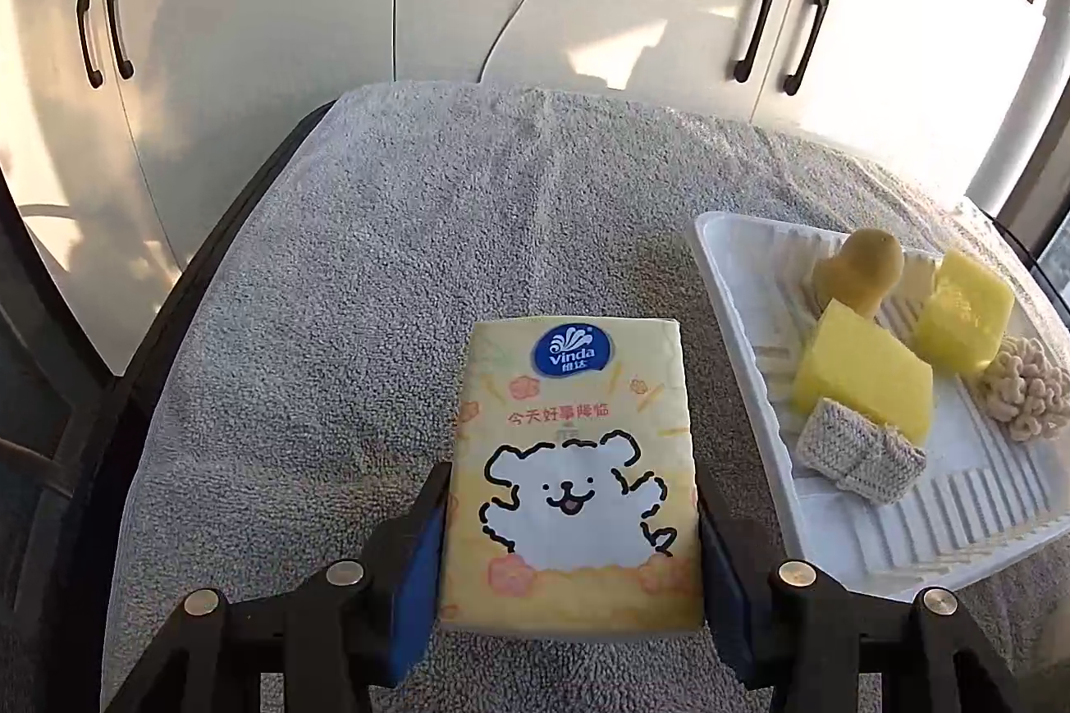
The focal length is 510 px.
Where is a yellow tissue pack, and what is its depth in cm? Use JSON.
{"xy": [573, 520], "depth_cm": 9.5}
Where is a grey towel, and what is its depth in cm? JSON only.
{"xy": [432, 209], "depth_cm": 25.9}
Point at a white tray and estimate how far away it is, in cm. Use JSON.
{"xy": [989, 498], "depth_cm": 18.1}
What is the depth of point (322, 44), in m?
0.40
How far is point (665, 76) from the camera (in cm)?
45.4
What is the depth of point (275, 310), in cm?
19.9
